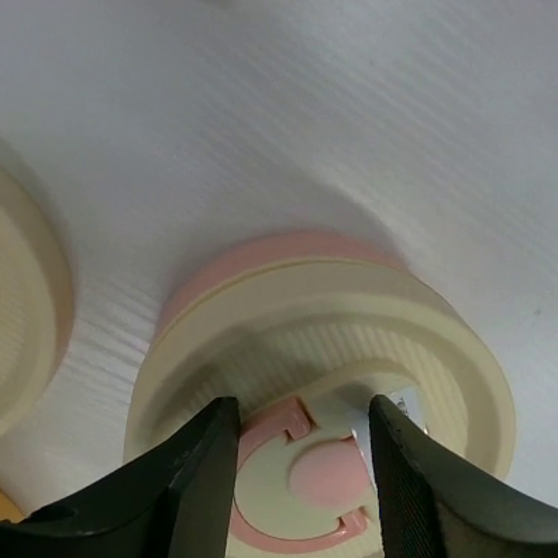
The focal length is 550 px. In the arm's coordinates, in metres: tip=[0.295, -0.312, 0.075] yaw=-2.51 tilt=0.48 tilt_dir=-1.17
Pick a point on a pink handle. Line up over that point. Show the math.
Pink handle: pixel (283, 419)
Where the gripper would land: (299, 409)
Error right in the picture ≈ -0.005 m
Error up in the picture ≈ 0.000 m
Picture right, in the arm's axes = (cos(yaw), sin(yaw)) = (cos(-2.51), sin(-2.51)) = (-0.807, -0.590)
Picture up, in the arm's axes = (-sin(yaw), cos(yaw)) = (0.590, -0.807)
Move = error right × picture right + error up × picture up = -0.005 × (-0.807, -0.590) + 0.000 × (0.590, -0.807) = (0.004, 0.003) m
New position = tip + move = (0.295, -0.312) + (0.004, 0.003) = (0.299, -0.309) m
Distance to move = √(0.004² + 0.003²) = 0.005 m
Lined up already (within 0.02 m)? 0.005 < 0.02, so yes
